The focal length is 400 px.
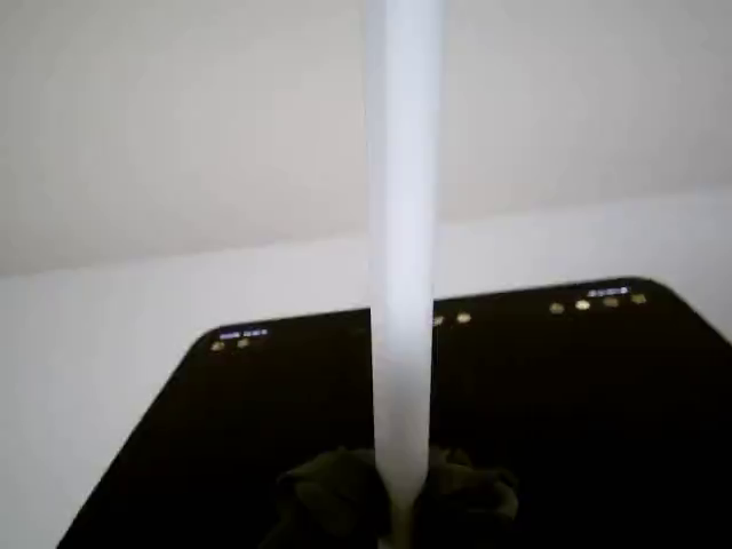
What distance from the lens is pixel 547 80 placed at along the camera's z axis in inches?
9.21

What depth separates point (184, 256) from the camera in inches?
12.28

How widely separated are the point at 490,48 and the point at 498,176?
73mm

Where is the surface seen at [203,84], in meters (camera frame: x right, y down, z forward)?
(-0.084, -0.139, 0.257)

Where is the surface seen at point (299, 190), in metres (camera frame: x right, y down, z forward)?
(-0.024, -0.077, 0.278)

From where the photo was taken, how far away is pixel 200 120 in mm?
267

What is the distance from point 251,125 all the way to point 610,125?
0.22 m

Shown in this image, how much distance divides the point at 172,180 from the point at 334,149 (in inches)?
4.76

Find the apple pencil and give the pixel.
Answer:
(404, 264)

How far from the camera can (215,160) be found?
27.8cm

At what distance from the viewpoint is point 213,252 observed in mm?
306

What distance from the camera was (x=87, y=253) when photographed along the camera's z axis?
32.4 cm

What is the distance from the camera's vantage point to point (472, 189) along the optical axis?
0.863 ft

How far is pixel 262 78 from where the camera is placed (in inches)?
9.88
